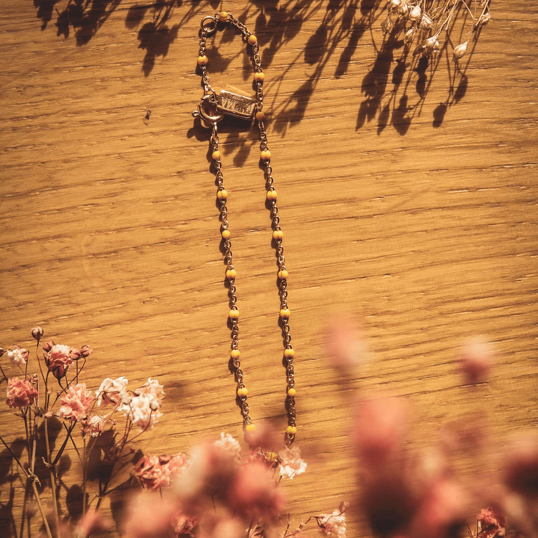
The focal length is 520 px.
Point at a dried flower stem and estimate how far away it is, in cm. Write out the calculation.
Pixel: (52, 478)
Edges: (45, 417), (58, 537)
Size in pixels = √((58 - 45)² + (537 - 417)²) = 121 px
Physical size ≈ 2.3 cm
Depth = focal length · physical size / size in pixels = 520 · 2.3 / 121 = 9.9 cm
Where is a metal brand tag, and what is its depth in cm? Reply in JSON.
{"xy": [235, 105], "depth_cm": 10.8}
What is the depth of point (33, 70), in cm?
10.7
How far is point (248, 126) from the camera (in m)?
0.111
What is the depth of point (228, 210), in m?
0.109
